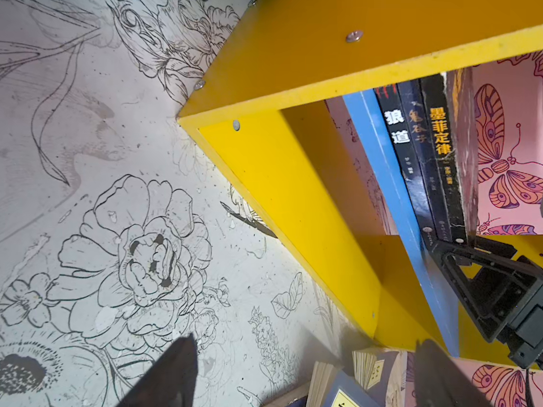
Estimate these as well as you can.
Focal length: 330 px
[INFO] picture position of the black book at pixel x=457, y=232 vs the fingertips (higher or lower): higher
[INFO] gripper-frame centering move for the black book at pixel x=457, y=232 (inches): 5.6 right, 3.7 down
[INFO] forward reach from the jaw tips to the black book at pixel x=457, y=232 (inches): 7.1
